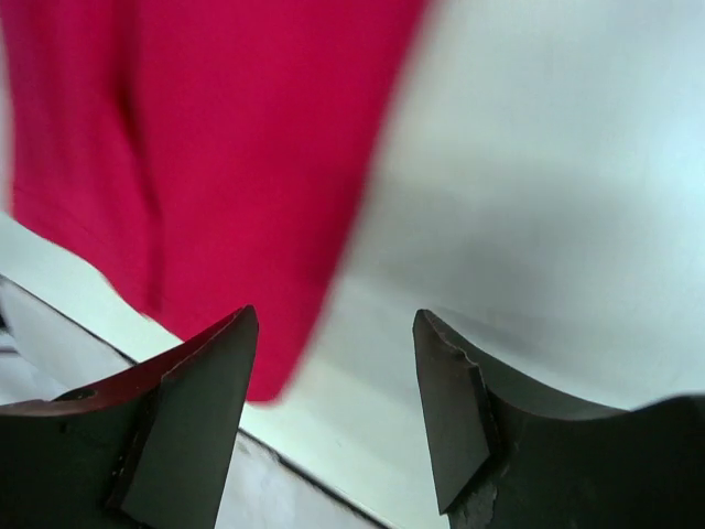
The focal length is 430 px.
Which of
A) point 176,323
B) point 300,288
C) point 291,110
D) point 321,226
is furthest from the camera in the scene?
point 176,323

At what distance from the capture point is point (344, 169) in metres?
0.147

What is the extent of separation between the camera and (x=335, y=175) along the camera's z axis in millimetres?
150

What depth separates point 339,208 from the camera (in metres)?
0.158

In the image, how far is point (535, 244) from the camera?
13.1 cm

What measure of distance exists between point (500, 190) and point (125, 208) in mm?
177

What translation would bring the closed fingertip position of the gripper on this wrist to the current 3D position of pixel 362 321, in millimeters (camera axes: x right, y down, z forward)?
(11, 4, 31)

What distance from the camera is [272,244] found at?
0.178 m

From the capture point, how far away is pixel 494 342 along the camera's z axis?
0.504 ft

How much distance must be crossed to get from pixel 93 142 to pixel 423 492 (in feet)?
0.767

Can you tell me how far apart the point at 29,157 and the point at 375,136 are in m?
0.220

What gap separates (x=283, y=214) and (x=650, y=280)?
12.3 centimetres

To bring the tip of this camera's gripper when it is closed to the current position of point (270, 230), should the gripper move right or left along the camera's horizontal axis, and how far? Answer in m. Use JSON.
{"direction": "left", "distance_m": 0.027}

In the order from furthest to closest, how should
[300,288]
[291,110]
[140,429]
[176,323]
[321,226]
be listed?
[176,323], [300,288], [321,226], [291,110], [140,429]

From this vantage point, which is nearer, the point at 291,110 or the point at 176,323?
the point at 291,110

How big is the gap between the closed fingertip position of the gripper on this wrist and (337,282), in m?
0.030

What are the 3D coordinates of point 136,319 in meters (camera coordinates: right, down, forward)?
(-0.138, 0.031, 0.273)

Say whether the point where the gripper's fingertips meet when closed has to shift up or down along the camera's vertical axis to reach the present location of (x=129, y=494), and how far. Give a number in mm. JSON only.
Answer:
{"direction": "down", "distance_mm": 18}

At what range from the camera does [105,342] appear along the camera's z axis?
1.026ft

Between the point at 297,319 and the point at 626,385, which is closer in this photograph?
the point at 626,385

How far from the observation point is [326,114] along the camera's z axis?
0.138m

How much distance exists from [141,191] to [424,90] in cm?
14.1

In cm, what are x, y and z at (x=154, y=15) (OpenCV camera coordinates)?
(-7.0, -9.0, 15.0)

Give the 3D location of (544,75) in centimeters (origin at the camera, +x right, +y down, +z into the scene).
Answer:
(4.9, -5.0, 11.0)

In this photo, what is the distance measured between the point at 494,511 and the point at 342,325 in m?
0.120

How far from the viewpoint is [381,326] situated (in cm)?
17.7
